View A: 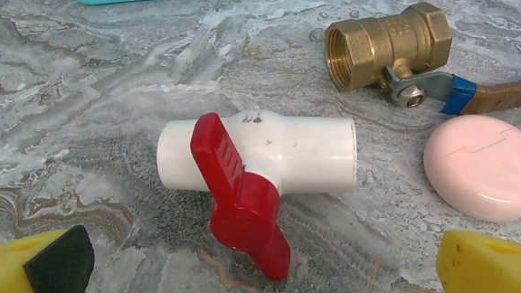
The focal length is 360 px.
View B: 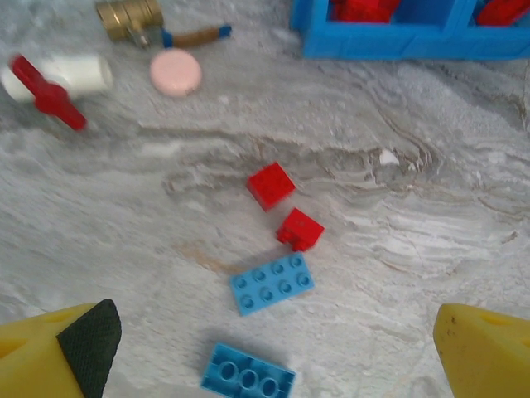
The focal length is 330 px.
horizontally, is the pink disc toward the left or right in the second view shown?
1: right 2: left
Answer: 2
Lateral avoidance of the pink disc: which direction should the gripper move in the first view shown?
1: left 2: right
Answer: 1
